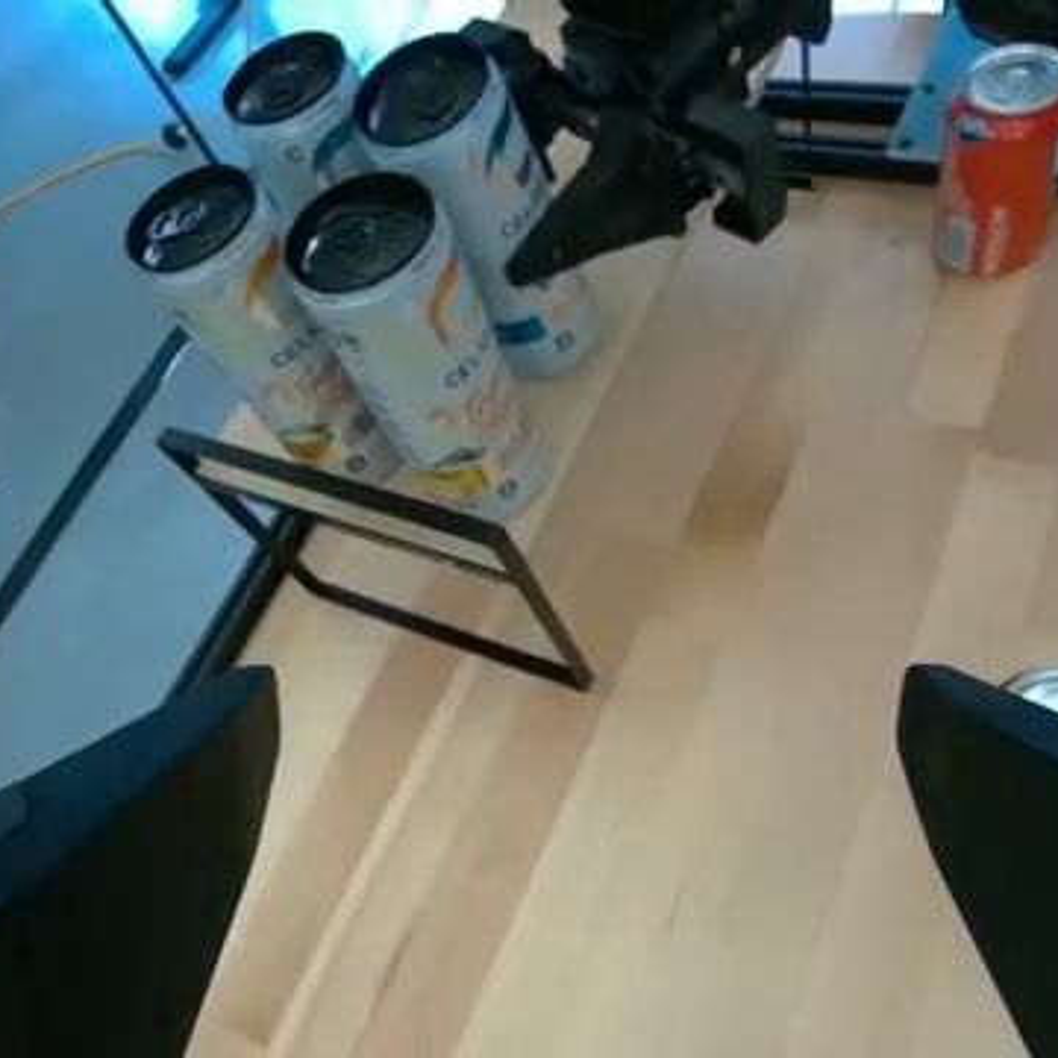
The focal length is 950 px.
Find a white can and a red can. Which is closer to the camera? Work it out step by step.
White can: at (374, 260), depth ≈ 31.0 cm
Red can: at (1015, 113), depth ≈ 49.4 cm
Compare the depths: 31.0 < 49.4
Answer: white can
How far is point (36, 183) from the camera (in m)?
2.663
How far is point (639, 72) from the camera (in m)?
0.393
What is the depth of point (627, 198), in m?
0.387
